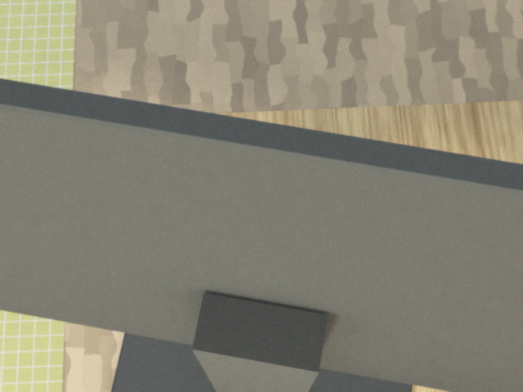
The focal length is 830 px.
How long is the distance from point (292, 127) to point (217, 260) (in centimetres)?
12.0

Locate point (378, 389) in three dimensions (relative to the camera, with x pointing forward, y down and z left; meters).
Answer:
(0.612, 0.143, -0.087)

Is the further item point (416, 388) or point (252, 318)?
point (416, 388)

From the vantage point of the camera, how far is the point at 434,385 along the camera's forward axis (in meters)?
0.52

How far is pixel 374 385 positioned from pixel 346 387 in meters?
0.02

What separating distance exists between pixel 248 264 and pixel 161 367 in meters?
0.34

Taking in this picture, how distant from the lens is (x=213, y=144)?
0.20 m

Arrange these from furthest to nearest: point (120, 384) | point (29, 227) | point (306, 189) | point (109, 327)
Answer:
point (120, 384), point (109, 327), point (29, 227), point (306, 189)

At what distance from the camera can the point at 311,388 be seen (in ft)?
2.01

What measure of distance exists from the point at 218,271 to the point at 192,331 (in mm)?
172

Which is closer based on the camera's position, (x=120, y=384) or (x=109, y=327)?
(x=109, y=327)

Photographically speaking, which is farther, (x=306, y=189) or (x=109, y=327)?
(x=109, y=327)

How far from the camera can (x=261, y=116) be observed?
693 mm

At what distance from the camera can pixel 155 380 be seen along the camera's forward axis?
0.61 metres

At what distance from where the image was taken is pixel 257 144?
0.19 m

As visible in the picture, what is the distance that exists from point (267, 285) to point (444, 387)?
23.7 cm

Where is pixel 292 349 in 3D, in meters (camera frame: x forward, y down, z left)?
(0.354, 0.066, -0.013)

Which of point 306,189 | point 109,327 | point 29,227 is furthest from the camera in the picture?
point 109,327

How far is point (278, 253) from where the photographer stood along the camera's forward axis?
28.1 cm

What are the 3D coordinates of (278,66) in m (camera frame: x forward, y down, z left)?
(0.709, -0.111, -0.014)

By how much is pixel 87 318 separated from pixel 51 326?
2.869 ft

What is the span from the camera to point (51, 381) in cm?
131.8

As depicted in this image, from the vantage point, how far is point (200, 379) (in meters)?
0.61
